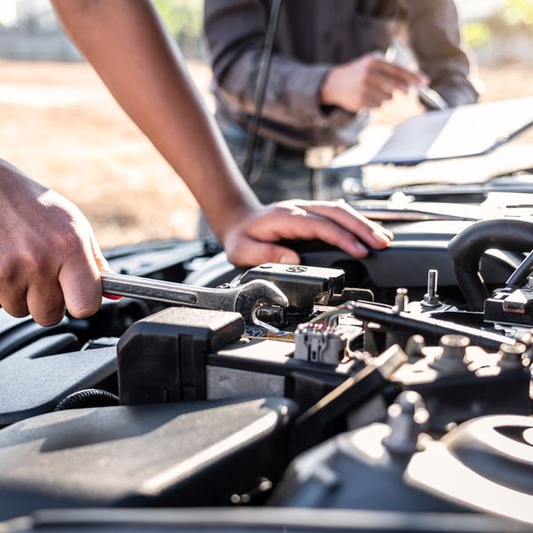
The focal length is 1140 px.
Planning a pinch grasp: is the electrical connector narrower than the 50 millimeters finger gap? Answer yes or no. yes
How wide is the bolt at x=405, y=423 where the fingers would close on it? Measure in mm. 19 millimeters
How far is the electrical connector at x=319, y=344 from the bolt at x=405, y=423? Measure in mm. 123 millimeters
